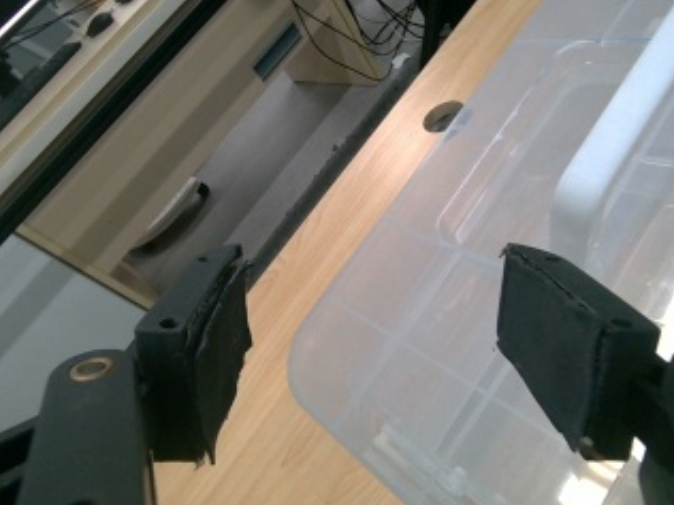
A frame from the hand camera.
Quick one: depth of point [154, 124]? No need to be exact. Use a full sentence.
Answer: From the viewpoint of this photo, point [154, 124] is 1.3 meters away.
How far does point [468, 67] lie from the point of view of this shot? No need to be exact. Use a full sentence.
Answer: The distance between the lens and point [468, 67] is 0.6 meters.
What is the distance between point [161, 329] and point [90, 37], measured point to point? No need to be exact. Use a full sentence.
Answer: The distance from point [161, 329] to point [90, 37] is 1.5 meters.
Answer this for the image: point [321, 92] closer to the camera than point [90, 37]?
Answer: No.
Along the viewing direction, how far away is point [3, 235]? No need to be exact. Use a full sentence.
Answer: The camera sees point [3, 235] at a depth of 0.9 meters.
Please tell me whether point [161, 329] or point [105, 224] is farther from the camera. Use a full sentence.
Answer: Of point [161, 329] and point [105, 224], the one sitting further away is point [105, 224].
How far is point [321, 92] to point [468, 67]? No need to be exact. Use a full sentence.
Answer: Measured in 3D, the distance from point [321, 92] to point [468, 67] is 1.4 meters.
